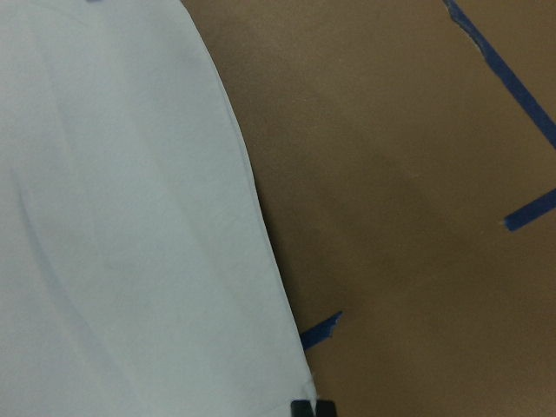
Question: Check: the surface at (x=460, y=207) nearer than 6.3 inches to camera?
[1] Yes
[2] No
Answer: 2

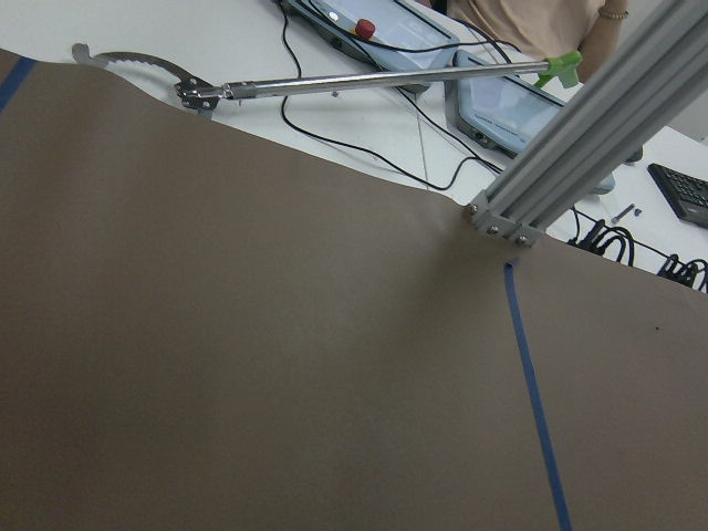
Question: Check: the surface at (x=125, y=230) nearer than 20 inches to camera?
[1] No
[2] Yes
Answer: 2

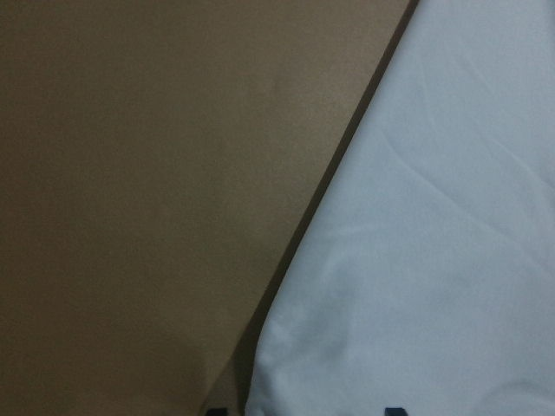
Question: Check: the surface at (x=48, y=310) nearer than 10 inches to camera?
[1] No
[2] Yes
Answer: 2

